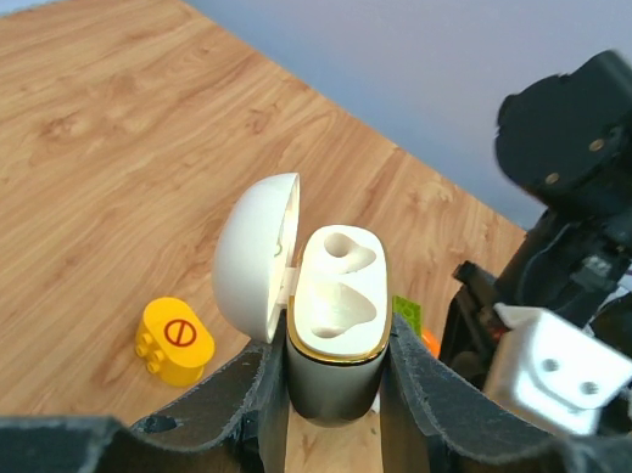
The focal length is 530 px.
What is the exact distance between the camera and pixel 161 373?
394mm

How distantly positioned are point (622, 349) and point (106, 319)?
1.559 ft

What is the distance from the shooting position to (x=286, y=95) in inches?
29.64

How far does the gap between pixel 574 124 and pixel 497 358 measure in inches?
4.35

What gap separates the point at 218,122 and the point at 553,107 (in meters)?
0.473

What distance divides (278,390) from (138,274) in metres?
0.386

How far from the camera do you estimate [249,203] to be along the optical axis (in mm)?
118

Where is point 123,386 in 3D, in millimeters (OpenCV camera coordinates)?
(-139, 108, 382)

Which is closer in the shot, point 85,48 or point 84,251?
point 84,251

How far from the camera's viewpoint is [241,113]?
2.208 feet

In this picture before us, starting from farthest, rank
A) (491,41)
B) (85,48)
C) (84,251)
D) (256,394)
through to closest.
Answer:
(491,41), (85,48), (84,251), (256,394)

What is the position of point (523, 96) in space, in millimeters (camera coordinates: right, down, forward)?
(97, -65, 243)

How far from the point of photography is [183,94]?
648mm

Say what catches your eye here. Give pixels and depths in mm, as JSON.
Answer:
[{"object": "open white charging case", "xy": [339, 315], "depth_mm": 114}]

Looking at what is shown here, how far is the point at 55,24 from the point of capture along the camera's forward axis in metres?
0.626

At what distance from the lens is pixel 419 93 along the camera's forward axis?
79.6 cm

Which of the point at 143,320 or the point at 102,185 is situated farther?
the point at 102,185

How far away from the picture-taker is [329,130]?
2.424 feet
